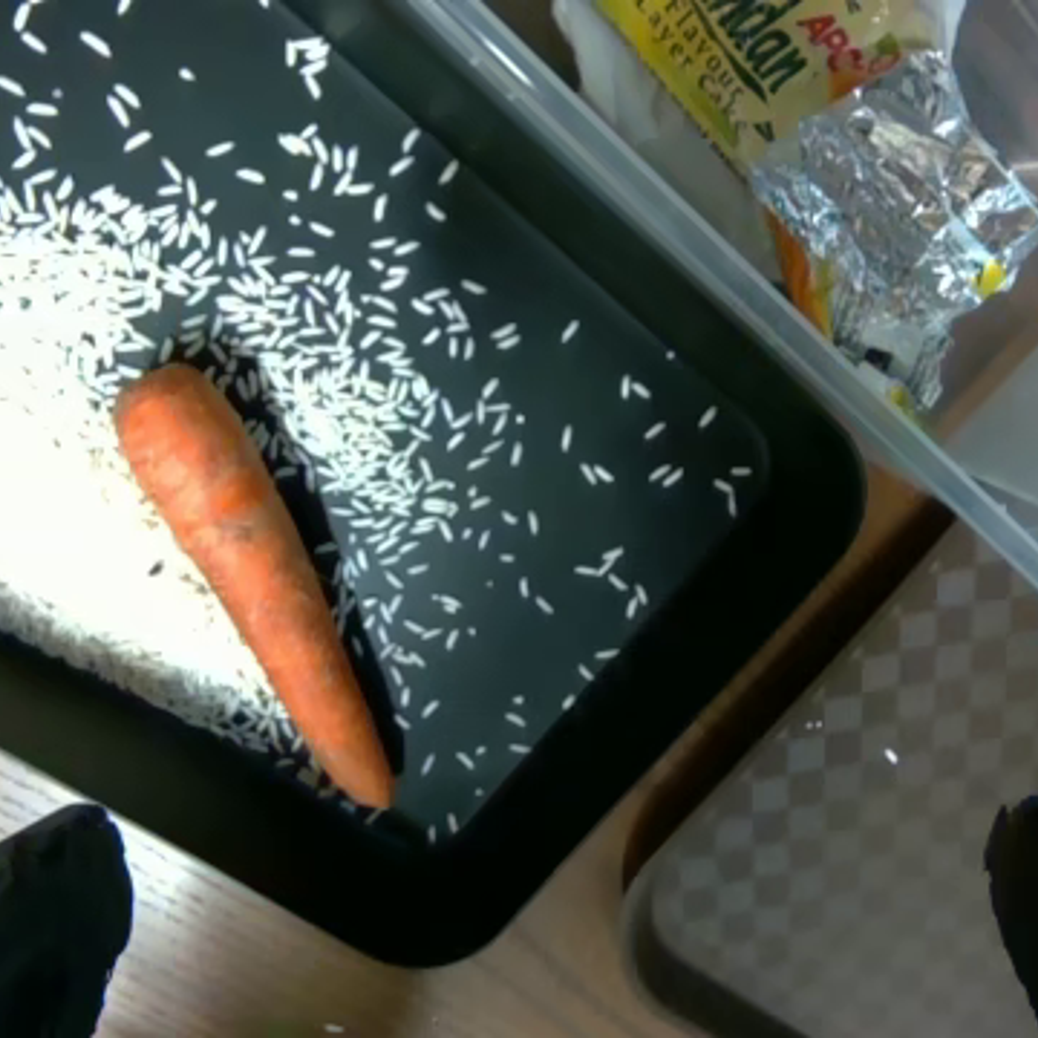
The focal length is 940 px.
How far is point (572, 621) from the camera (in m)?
0.275
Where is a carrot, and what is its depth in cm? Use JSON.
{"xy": [188, 451], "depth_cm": 22.0}
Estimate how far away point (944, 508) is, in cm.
28.3
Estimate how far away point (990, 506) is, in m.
0.183
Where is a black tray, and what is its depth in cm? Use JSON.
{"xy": [413, 898], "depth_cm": 27.7}
